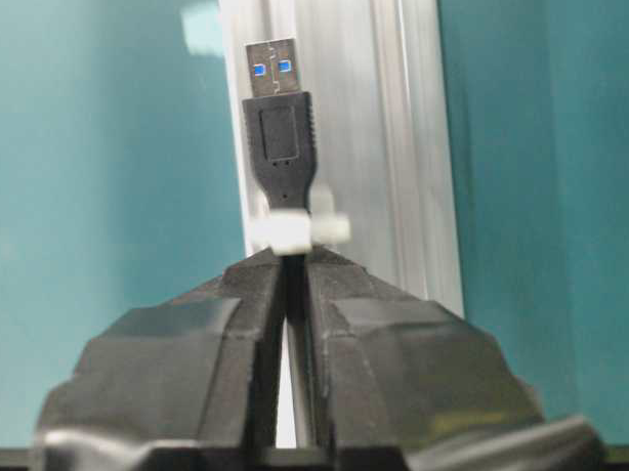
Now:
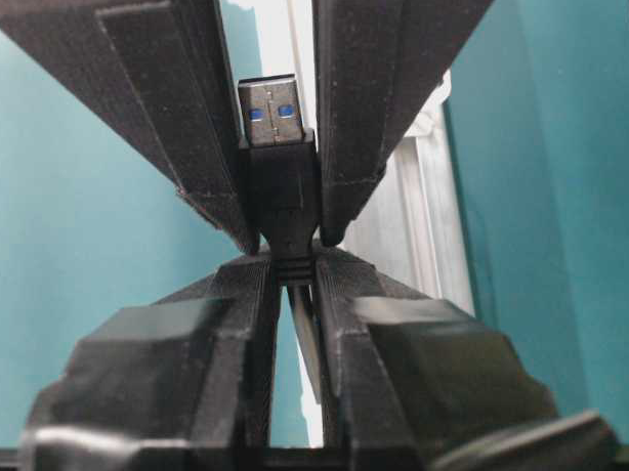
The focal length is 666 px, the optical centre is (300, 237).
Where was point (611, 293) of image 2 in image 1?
[593, 155]
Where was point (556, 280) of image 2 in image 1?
[534, 137]
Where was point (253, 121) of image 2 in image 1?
moved
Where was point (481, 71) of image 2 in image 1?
out of view
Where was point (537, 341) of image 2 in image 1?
[507, 205]
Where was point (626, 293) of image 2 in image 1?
[609, 155]
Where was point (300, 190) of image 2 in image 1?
moved
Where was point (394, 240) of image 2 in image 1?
[354, 76]
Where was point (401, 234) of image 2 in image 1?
[362, 70]
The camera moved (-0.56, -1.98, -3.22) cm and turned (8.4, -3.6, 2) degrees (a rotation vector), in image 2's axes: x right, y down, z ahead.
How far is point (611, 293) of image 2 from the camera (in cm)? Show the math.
In image 1: (593, 155)
Lens distortion: small
Corrected for the turn = (593, 155) rotated by (-8.4, 3.6, -2) degrees = (640, 241)
Shift in y = 241 - 293 = -52 px
Pixels from centre = 241 - 237 = 4 px
Depth = (focal length · move down - pixels from centre · move ahead) / shift = (666 · (-1.98) - 4 · (-3.22)) / (-52) = (-1318.68 - (-12.88)) / (-52) = -1305.8 / (-52) = 25.1 cm
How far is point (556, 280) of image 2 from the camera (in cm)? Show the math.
In image 1: (534, 137)
Lens distortion: small
Corrected for the turn = (534, 137) rotated by (-8.4, 3.6, -2) degrees = (577, 225)
Shift in y = 225 - 280 = -55 px
Pixels from centre = 225 - 237 = -12 px
Depth = (focal length · move down - pixels from centre · move ahead) / shift = (666 · (-1.98) - (-12) · (-3.22)) / (-55) = (-1318.68 - 38.64) / (-55) = -1357.32 / (-55) = 24.7 cm
